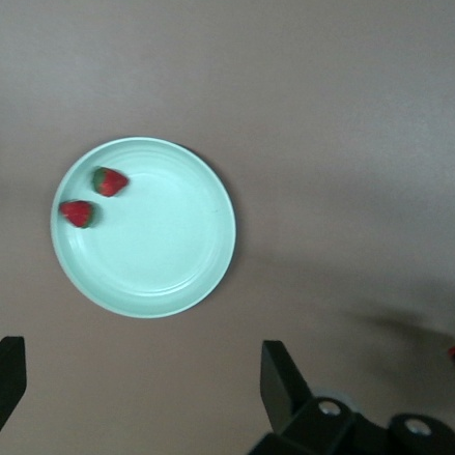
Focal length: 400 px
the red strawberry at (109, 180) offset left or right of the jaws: left: 5.2 centimetres
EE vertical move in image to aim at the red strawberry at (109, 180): up
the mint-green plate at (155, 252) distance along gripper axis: 28.9 centimetres
